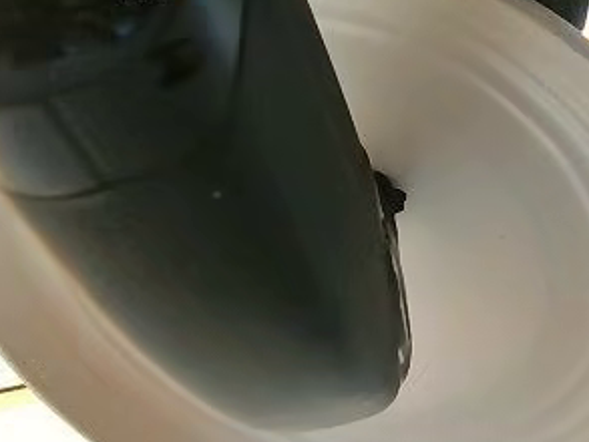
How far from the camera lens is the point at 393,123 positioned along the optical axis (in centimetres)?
11.9

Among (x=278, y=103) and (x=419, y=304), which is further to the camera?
(x=419, y=304)

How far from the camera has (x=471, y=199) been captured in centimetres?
13.1

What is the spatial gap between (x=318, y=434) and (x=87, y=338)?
2.77 inches

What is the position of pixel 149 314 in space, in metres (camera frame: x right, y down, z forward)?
(-0.015, 0.010, 0.071)

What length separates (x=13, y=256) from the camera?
172 millimetres

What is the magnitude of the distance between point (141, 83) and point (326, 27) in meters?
0.06

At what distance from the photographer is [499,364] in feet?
0.51

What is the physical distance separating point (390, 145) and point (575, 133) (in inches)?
1.47

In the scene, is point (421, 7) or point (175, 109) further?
point (421, 7)

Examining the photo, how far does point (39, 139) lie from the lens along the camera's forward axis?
5.6cm

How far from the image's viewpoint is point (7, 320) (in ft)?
0.59

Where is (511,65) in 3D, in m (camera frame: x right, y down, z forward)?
(0.037, -0.026, 0.096)

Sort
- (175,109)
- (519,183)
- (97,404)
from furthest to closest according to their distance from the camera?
1. (97,404)
2. (519,183)
3. (175,109)

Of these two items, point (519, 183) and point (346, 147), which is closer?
point (346, 147)

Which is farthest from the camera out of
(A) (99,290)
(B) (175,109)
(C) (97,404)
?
(C) (97,404)

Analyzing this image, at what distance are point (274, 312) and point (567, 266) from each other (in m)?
0.09

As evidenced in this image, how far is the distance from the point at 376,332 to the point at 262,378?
1.5cm

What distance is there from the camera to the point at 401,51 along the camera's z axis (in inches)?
4.08

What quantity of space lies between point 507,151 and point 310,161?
2.72 inches

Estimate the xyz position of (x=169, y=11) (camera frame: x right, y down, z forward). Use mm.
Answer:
(-9, -16, 48)

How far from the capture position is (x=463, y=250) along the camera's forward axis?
14.1 cm

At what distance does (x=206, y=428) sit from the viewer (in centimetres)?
19.2
